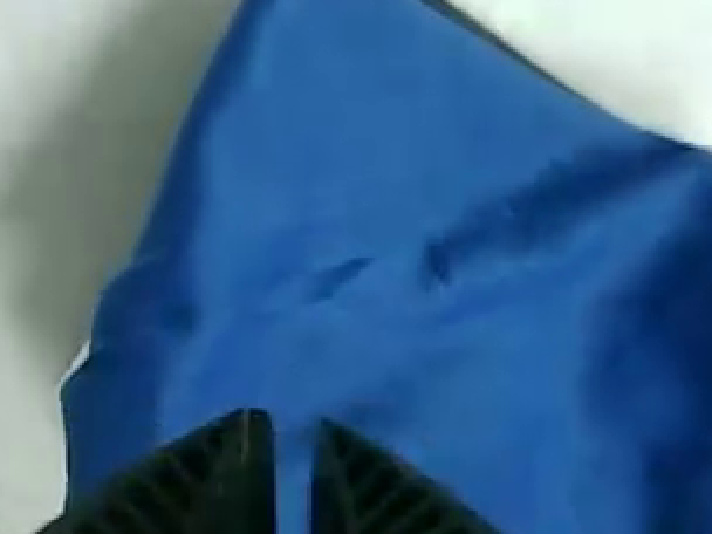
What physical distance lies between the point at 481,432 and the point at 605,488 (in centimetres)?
3.5

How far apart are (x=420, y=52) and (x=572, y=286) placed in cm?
6.6

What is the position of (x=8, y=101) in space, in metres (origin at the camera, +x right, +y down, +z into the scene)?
(-0.080, -0.038, 0.243)

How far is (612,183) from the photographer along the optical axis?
0.822 feet

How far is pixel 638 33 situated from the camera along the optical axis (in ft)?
0.965

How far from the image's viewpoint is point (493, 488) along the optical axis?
24.3cm

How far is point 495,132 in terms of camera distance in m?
0.244

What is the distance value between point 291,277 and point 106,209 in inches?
2.13

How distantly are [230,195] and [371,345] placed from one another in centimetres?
4.7

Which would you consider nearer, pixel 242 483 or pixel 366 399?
pixel 242 483

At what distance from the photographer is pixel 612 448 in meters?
0.255

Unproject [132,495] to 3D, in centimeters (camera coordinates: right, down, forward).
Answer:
(-2.4, 2.5, 11.3)

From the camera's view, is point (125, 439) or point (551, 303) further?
point (551, 303)

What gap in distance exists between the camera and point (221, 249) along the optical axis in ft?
0.707

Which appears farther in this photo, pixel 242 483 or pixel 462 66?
pixel 462 66

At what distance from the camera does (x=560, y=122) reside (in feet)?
0.821

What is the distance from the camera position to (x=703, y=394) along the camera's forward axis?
253mm
